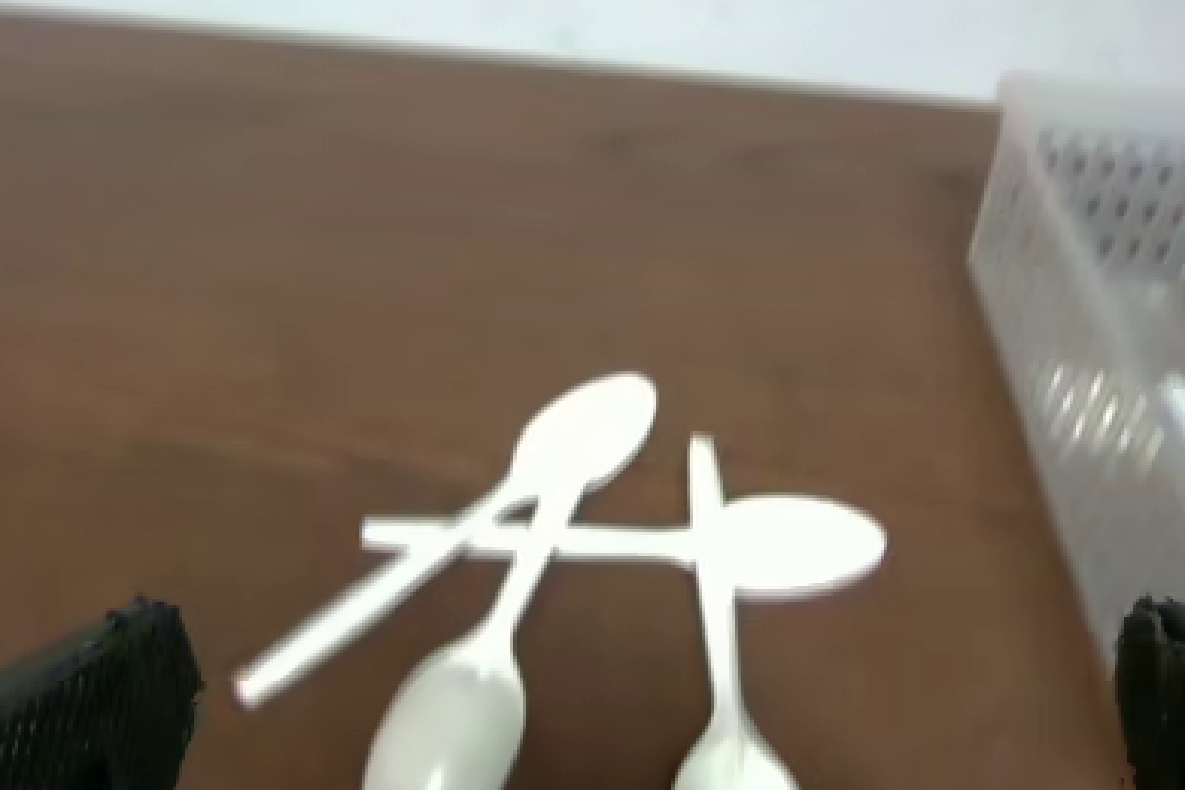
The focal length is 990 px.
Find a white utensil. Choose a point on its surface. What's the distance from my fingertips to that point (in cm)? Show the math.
Where the fingertips would meet: pixel (633, 654), depth ≈ 9.5 cm
White utensil: pixel (587, 429), depth ≈ 35.0 cm
Ahead = object depth − fingertip depth = 35.0 − 9.5 = 25.5 cm
Right of the fingertips ≈ -1.9 cm
Down from the fingertips ≈ 1.0 cm
Straight-line distance = √(ahead² + right² + down²) = √(25.5² + (-1.9)² + 1.0²) = 25.6 cm
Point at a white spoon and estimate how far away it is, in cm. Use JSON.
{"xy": [803, 545], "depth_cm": 32.0}
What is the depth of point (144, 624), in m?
0.088
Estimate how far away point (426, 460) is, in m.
0.351
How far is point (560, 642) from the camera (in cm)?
29.8
